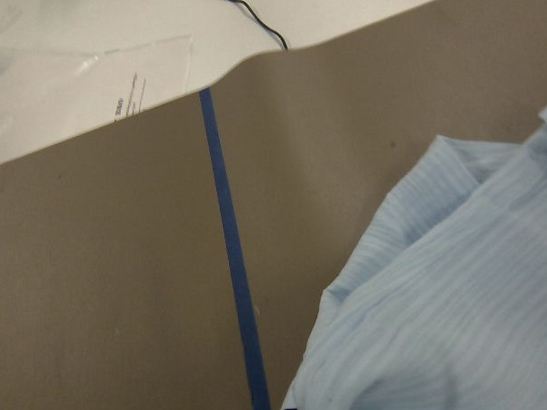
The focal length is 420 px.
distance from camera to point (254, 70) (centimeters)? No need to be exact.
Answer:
Roughly 35 centimeters.
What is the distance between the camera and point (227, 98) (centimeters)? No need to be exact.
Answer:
Roughly 34 centimeters.
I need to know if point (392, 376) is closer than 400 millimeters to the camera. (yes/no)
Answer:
Yes.
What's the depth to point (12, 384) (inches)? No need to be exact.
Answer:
Roughly 10 inches.
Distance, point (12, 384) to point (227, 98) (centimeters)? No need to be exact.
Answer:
Roughly 25 centimeters.
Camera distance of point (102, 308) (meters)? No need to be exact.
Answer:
Roughly 0.27 meters.
